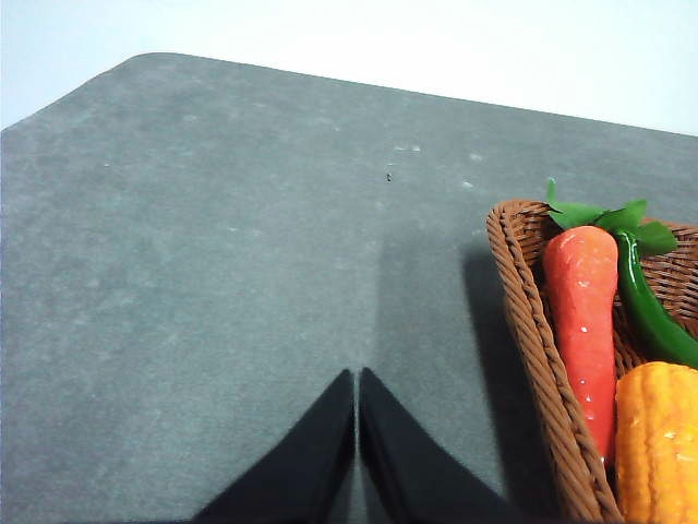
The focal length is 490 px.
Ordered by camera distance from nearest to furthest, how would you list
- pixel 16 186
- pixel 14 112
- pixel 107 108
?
pixel 16 186, pixel 107 108, pixel 14 112

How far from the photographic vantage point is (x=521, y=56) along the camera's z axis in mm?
674

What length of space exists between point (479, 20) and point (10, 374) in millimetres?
640

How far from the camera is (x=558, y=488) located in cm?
17.8

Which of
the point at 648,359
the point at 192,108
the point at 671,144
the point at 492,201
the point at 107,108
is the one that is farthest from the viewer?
the point at 671,144

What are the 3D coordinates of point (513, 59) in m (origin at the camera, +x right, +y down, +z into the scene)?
(0.204, -0.275, 0.677)

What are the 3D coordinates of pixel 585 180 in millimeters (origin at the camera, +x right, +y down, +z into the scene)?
(240, -87, 538)

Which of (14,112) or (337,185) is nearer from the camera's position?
(337,185)

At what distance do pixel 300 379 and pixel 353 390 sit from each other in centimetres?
15.5

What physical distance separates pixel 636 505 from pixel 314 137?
0.441 metres

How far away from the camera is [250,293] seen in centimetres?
31.6

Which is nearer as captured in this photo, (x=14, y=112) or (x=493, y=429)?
(x=493, y=429)

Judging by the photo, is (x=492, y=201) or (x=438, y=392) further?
(x=492, y=201)

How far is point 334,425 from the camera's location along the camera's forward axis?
0.095 metres

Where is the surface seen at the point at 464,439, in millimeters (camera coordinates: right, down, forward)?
(51, 90, 250)

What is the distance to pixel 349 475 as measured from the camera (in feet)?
0.340

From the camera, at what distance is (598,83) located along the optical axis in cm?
69.0

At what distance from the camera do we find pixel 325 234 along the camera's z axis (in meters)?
0.384

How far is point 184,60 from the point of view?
685 mm

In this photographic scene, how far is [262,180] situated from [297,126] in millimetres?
137

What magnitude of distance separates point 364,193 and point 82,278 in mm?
234

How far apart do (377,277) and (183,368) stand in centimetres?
14.4

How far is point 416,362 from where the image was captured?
0.946ft
